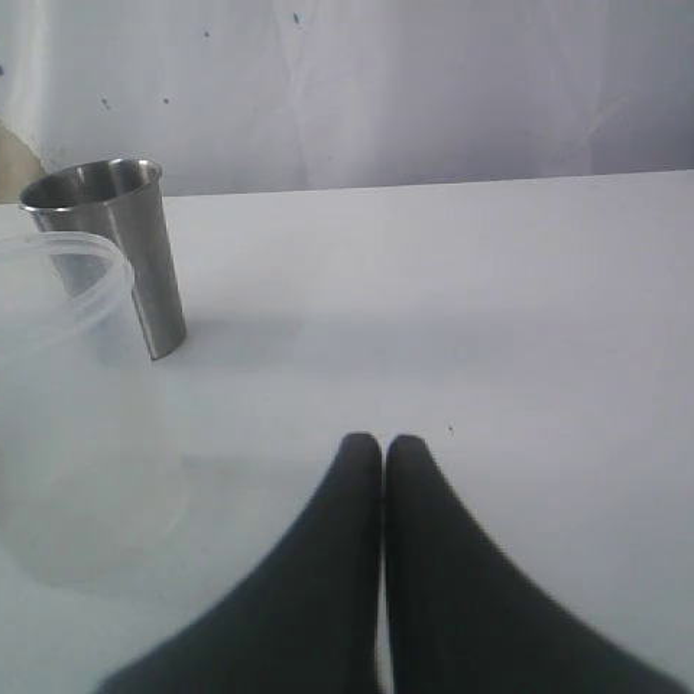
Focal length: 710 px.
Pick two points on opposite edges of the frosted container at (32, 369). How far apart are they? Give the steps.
Real size ≈ 14.9 cm
Edges: (1, 242), (84, 579)
Apparent size = √((84 - 1)² + (579 - 242)²) = 347 px
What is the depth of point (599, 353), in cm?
43.1
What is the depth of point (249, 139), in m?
0.757
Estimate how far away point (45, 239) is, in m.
0.308
